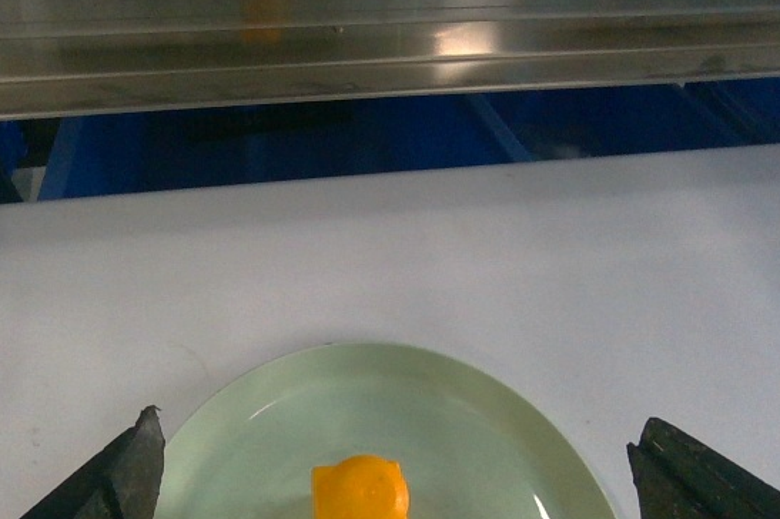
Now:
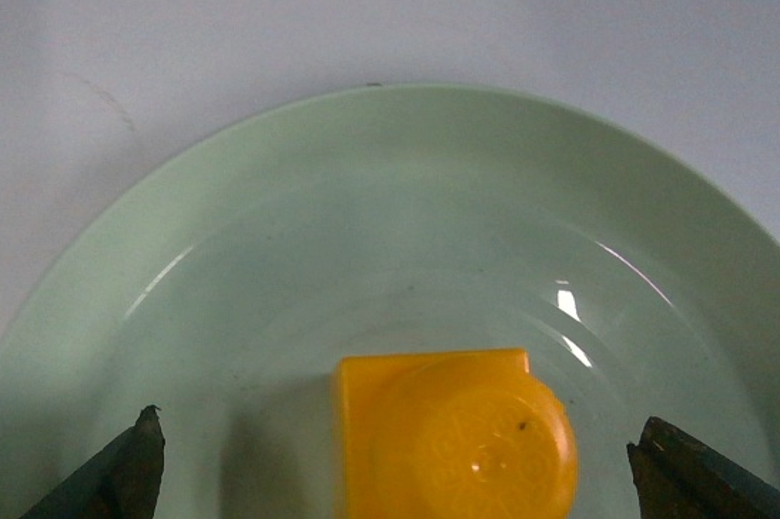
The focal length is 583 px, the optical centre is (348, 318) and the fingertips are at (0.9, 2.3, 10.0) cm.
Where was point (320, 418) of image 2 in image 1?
out of view
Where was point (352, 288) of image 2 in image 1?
[321, 447]
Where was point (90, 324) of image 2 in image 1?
[184, 470]
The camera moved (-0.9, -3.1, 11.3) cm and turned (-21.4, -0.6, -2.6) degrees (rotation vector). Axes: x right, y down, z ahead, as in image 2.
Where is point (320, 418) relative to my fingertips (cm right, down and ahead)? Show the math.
In image 1: out of view, so can't triangulate
Depth ≈ 12.6 cm
Right of the camera = (x − centre x) × depth / focal length = (320 − 348) × 12.6 / 583 = -0.6 cm
Down from the camera = (y − centre y) × depth / focal length = (418 − 318) × 12.6 / 583 = 2.2 cm
Offset = (right, down, depth) − fingertips = (-0.6, 2.2, 12.6) − (0.9, 2.3, 10.0) = (-1.5, -0.1, 2.6) cm
Between the fingers? no
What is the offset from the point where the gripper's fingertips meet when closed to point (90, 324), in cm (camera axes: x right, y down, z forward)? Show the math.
In image 1: (184, 470)
Lens distortion: small
With the camera's turn undone = (184, 470) rotated by (21.4, 0.6, 2.6) degrees = (193, 241)
Parallax in x = 193 − 90 = 103 px
Pixels from centre = 193 − 348 = -155 px
Depth = (focal length × move right − pixels from centre × move ahead) / parallax = (583 × (-0.9) − (-155) × 11.3) / 103 = (-524.7 − (-1751.5)) / 103 = 1226.8 / 103 = 11.9 cm
Right of the camera = (x − centre x) × depth / focal length = (90 − 348) × 11.9 / 583 = -5.3 cm
Down from the camera = (y − centre y) × depth / focal length = (324 − 318) × 11.9 / 583 = 0.1 cm
Offset = (right, down, depth) − fingertips = (-5.3, 0.1, 11.9) − (0.9, 2.3, 10.0) = (-6.2, -2.2, 1.9) cm
Between the fingers? no
